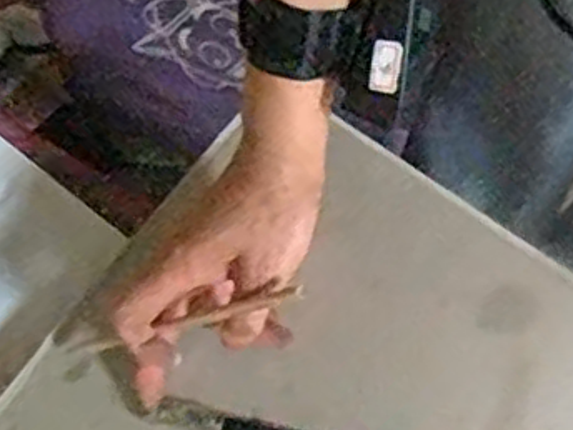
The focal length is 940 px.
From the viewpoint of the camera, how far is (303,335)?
56.0 cm

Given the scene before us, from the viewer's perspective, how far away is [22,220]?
63.6 centimetres

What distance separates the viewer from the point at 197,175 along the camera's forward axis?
61.6 centimetres

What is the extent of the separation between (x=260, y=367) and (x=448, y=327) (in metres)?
0.12

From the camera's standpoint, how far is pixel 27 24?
986 millimetres

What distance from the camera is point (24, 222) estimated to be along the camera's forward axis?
63.6cm

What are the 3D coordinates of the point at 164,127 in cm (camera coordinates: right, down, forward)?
(-11.3, -8.1, 90.5)

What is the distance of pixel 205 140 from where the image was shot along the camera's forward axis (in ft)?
2.96

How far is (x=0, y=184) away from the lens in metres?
0.65

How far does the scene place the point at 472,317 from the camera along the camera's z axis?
56.5 cm

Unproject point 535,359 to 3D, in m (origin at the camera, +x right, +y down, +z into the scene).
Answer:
(0.152, 0.088, 0.556)

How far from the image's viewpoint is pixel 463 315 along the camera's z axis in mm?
566

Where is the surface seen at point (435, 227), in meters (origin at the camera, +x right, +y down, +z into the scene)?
(0.095, 0.008, 0.590)

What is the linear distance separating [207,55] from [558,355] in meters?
0.41

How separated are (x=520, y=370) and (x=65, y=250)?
0.30 m
